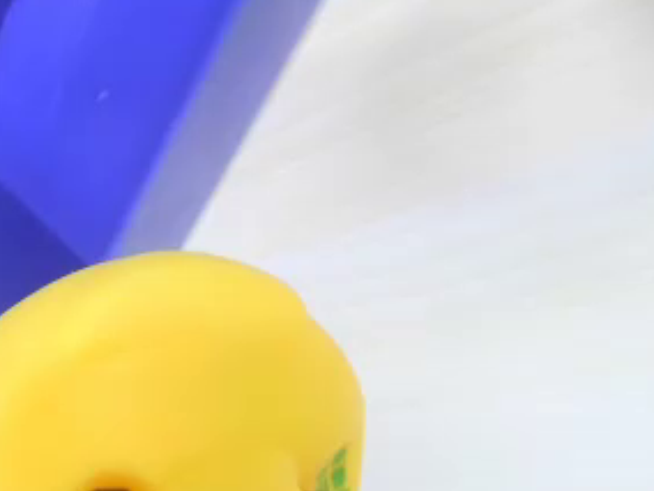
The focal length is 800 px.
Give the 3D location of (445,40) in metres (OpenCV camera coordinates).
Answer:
(0.031, -0.056, 0.234)

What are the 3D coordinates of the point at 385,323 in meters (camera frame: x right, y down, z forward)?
(0.017, 0.023, 0.244)

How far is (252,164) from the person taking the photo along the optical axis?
0.256 meters

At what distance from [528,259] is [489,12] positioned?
0.066 meters

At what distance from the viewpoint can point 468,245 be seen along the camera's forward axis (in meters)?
0.235

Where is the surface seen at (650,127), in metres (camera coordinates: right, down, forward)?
(0.076, -0.028, 0.219)

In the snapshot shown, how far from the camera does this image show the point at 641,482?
222mm

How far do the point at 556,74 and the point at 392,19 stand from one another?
46 millimetres

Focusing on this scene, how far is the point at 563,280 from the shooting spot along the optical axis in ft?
0.745

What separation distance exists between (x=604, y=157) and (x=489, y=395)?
0.224 feet

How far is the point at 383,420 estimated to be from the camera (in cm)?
24.5

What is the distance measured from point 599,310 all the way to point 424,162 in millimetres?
59

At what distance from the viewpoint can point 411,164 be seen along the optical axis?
0.785ft

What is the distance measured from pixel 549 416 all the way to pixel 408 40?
10.9cm

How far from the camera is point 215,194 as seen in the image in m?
0.260

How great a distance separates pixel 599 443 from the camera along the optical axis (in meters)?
0.225

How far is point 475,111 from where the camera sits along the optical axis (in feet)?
0.763
